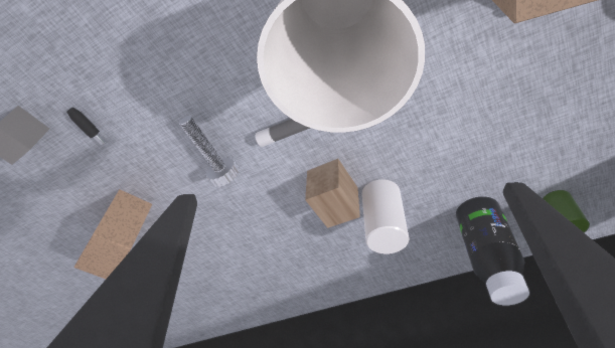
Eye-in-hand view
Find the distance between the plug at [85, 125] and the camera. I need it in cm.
34.4 cm
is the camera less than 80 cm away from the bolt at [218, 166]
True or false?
True
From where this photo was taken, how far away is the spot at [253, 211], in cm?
42.2 cm
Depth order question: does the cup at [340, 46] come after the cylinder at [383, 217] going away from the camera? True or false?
False
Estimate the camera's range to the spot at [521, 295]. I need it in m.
0.337 m
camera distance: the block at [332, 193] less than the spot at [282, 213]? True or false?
True
